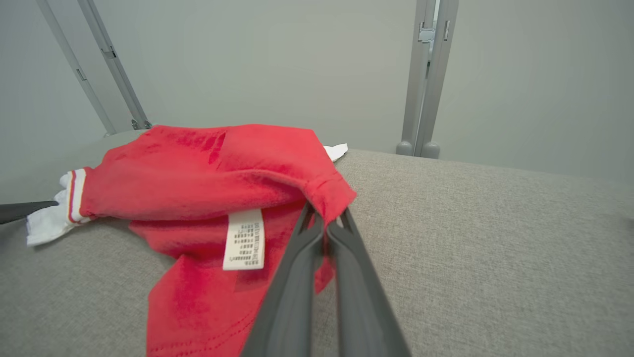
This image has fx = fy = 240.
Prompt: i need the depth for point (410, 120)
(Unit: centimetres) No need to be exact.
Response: Approx. 60 cm

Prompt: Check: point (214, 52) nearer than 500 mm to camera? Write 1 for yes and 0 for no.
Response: 0

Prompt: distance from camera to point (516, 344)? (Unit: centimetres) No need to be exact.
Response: Approx. 13 cm

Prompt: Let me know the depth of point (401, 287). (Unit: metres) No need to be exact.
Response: Approx. 0.17 m

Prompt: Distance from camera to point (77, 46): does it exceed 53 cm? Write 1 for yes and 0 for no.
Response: 1

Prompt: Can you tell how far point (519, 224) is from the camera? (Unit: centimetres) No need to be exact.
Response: Approx. 21 cm

